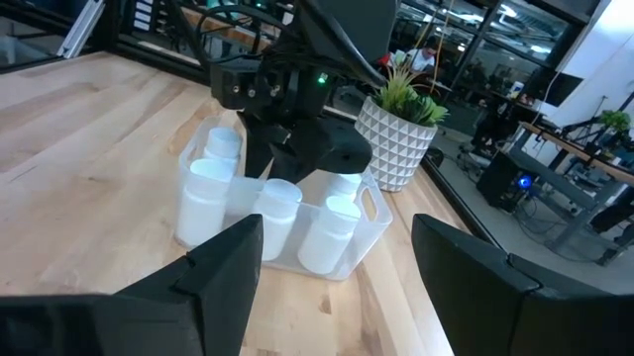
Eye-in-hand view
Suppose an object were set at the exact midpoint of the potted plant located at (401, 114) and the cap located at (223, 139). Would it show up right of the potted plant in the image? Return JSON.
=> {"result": "no"}
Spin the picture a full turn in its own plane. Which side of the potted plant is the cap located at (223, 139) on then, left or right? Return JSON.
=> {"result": "left"}
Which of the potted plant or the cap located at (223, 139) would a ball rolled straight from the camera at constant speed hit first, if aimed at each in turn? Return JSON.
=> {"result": "the cap"}
